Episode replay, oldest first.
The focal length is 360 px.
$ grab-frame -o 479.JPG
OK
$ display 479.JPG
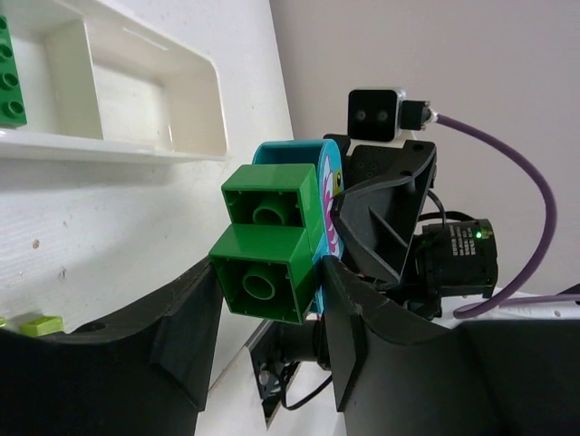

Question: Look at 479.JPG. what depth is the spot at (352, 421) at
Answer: 0.087 metres.

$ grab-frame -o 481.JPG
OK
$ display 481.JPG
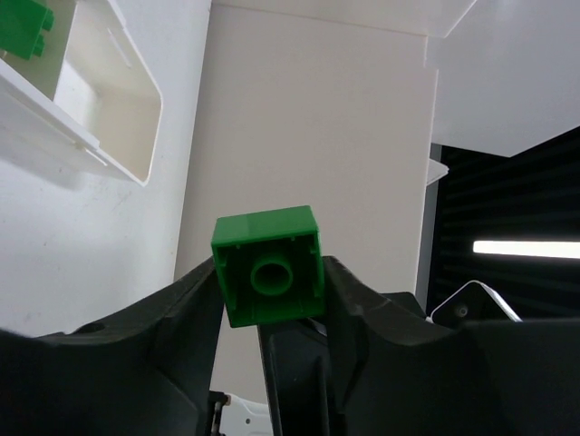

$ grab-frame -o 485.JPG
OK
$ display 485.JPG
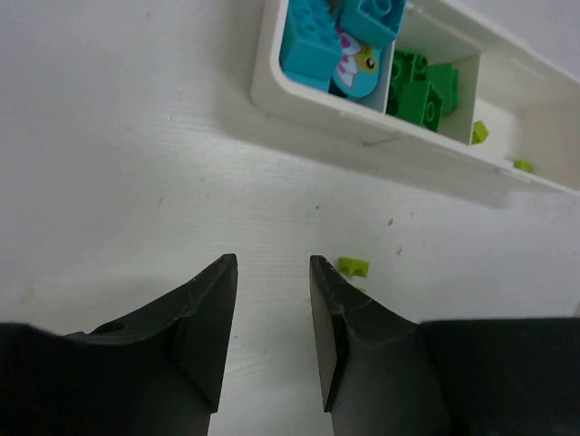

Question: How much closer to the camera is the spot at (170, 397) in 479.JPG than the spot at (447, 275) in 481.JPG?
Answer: 3.936 metres.

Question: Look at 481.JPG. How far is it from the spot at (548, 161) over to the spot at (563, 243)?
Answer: 0.763 metres.

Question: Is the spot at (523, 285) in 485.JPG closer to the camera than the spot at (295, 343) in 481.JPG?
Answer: No.

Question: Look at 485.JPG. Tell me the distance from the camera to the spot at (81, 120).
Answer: 0.194 metres.

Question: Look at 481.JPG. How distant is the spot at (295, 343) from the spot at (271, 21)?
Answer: 0.847 metres.

